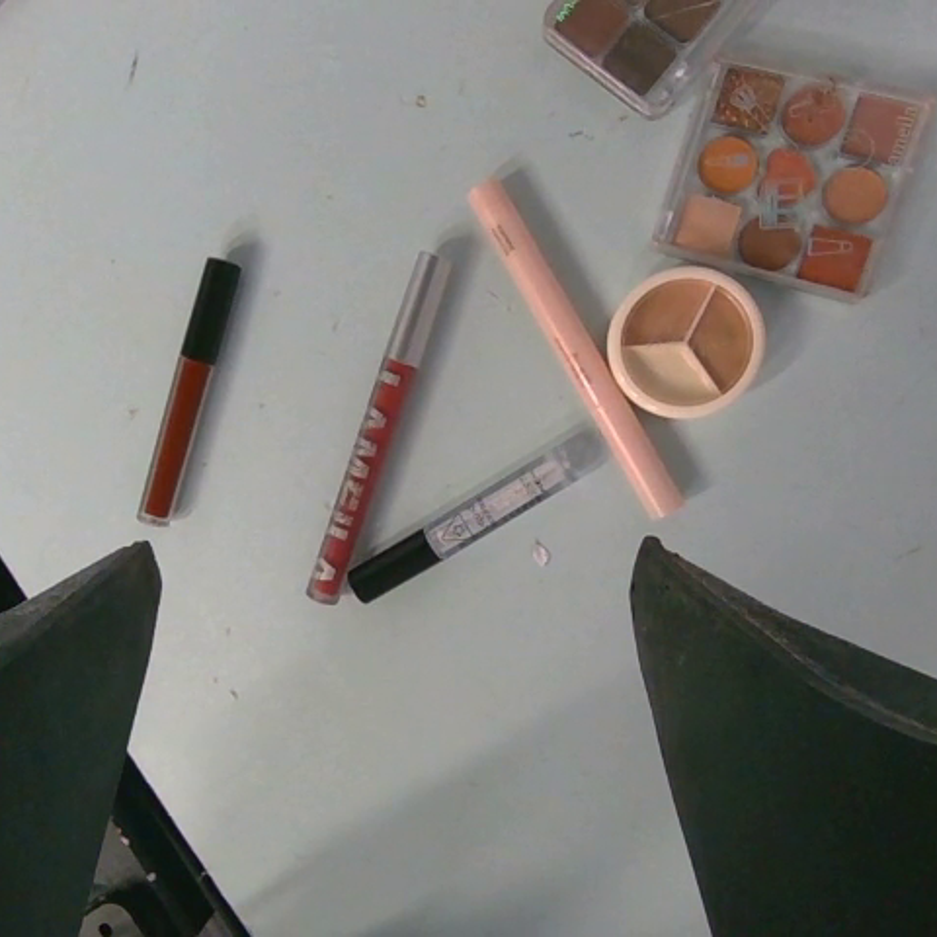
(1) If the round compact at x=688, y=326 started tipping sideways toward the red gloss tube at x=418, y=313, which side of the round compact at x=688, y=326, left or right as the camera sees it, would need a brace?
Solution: left
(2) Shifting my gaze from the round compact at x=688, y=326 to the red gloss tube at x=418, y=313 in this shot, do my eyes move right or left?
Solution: left
